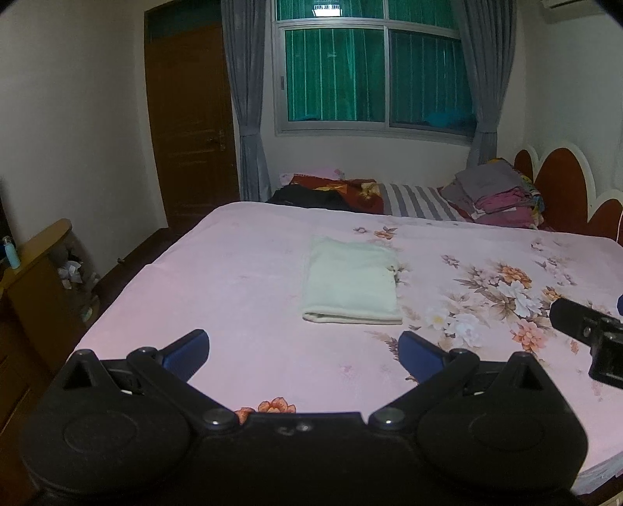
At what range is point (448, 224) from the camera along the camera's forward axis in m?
0.861

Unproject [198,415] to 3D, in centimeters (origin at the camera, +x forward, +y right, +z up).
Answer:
(5.9, -2.5, -3.7)

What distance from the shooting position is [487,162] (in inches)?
72.12

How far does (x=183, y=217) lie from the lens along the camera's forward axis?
2.618 metres

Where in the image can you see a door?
(187,121)

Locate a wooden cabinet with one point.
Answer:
(35, 280)

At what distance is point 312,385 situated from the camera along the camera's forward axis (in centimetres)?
38.6

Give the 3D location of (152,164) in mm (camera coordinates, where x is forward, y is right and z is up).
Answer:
(2395, -1458, 945)

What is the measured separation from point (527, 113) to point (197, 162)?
9.544 ft

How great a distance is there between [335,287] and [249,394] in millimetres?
255

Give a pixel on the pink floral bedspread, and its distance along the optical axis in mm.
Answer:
(241, 280), 605 mm

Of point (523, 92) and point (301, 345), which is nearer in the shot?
point (301, 345)

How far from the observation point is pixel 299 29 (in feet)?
5.681

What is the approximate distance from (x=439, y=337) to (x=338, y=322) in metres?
0.185

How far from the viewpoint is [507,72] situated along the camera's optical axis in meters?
1.477

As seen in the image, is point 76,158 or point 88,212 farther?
point 88,212

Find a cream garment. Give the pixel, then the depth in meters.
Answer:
(352, 282), 0.541 meters

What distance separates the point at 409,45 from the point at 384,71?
329 mm

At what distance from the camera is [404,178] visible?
2168 millimetres

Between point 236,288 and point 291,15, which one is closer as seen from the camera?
point 236,288

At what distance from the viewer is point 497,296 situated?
0.539 m
